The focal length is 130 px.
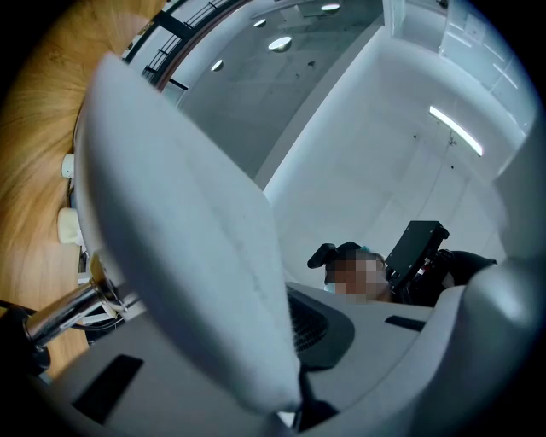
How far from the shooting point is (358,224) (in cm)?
199.7

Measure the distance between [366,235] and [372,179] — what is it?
989 millimetres

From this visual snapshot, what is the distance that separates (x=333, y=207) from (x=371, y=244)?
3.060ft

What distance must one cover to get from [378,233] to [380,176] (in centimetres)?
99.8

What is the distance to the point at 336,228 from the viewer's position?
7.113 feet

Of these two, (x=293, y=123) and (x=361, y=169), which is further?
(x=361, y=169)

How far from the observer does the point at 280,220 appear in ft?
7.974

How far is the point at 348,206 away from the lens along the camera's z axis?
6.807 feet

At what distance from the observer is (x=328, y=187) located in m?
2.205

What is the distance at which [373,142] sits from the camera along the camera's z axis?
1763 mm

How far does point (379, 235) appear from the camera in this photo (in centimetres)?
183.0

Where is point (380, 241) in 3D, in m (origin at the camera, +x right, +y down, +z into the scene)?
(1.848, 0.404, 1.819)

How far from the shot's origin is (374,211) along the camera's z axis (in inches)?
73.72

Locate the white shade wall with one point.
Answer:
(196, 256)

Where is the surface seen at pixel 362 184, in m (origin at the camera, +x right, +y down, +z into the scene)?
(1.568, -0.592, 1.952)

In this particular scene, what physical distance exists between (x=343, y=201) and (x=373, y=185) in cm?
61.0

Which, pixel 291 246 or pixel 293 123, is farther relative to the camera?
pixel 291 246
